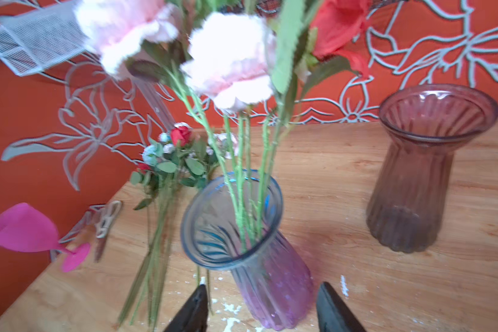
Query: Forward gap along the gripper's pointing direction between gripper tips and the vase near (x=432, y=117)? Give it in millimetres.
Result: 188 millimetres along the approach axis.
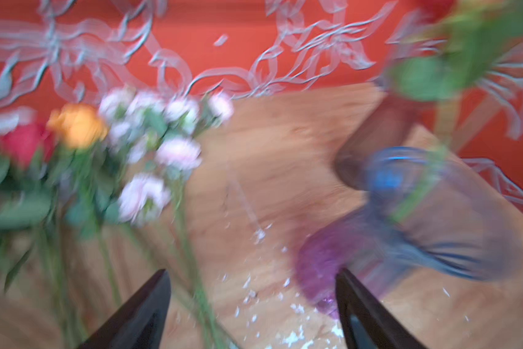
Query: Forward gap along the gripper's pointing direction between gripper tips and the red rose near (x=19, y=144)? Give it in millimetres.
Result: 181 millimetres along the approach axis.
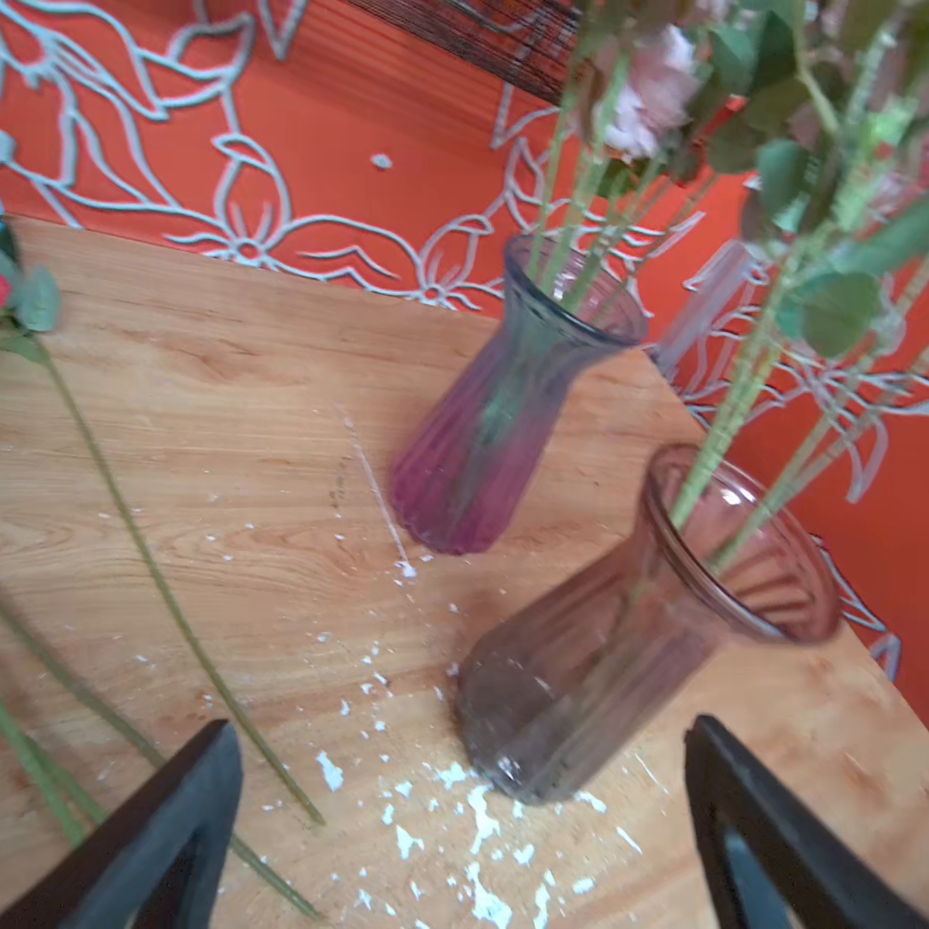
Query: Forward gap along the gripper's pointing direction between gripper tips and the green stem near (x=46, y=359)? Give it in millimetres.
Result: 312 millimetres along the approach axis.
